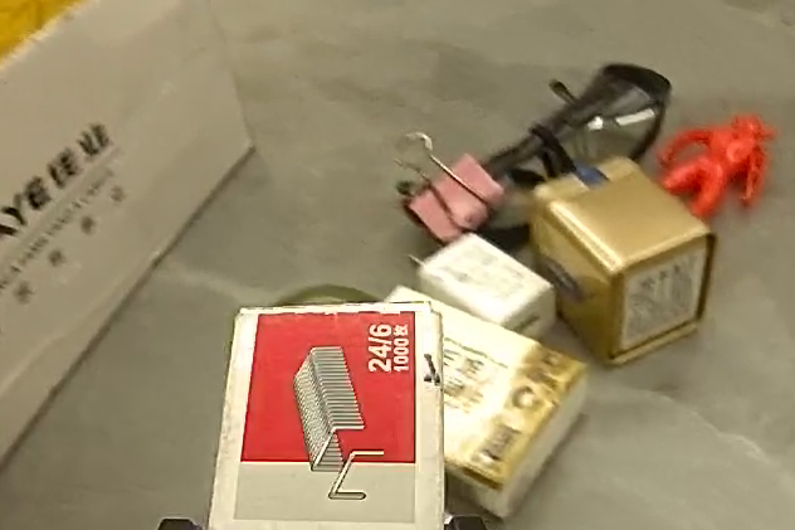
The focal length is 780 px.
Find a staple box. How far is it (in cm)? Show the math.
Position in the image: (323, 501)
Edges: (210, 505), (444, 505)
Size in pixels = 444 − 210 = 234 px
Physical size ≈ 3.7 cm
Depth = focal length × physical size / size in pixels = 780 × 3.7 / 234 = 12.3 cm
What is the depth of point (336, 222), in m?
0.35
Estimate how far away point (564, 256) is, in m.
0.26
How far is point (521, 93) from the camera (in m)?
0.40
